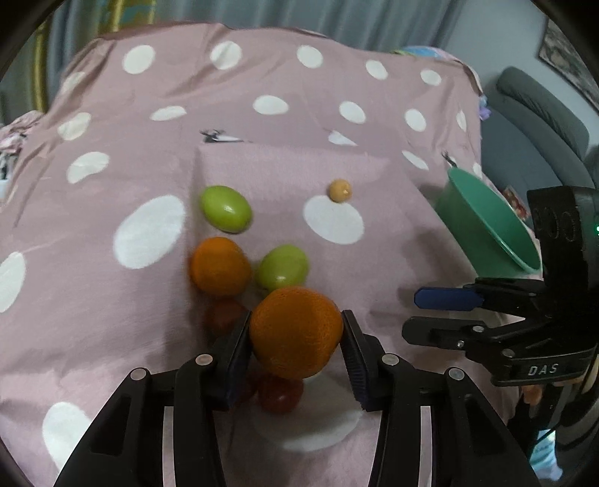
Input: If y counts upward from the bottom of the image, does min(y of the green oval fruit seen at (283,268), y of the small tan round fruit seen at (340,190)) equal the y of the green oval fruit seen at (283,268)?
Output: yes
Input: If the two were slid sideways, each keeping its distance from the camera, until they overlapped in the picture, which of the small tan round fruit seen at (340,190) or the green oval fruit seen at (283,268) would be partly hidden?
Output: the small tan round fruit
Input: Considering only the small tan round fruit seen at (340,190) and the green oval fruit seen at (283,268), is the green oval fruit seen at (283,268) in the foreground or the background?
Output: the foreground
Input: If only the left half of the picture were blacked out, would the pink polka-dotted cloth seen at (112,337) be mostly blacked out too?
Output: yes
